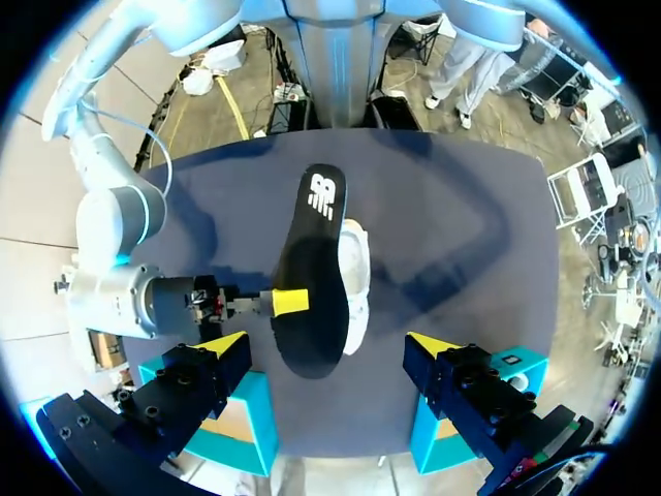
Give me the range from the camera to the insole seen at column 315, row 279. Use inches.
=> I'd say 9.2 inches.
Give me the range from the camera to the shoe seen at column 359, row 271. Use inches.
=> I'd say 16.3 inches.
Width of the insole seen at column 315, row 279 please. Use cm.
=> I'd say 6.9 centimeters.
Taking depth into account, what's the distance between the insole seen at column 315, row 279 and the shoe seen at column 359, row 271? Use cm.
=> roughly 19.5 centimeters
